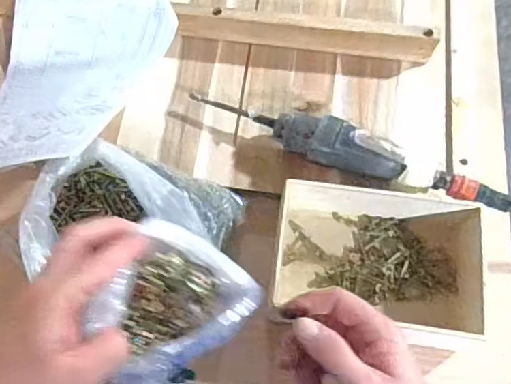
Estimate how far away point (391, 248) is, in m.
0.52
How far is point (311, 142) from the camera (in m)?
0.56
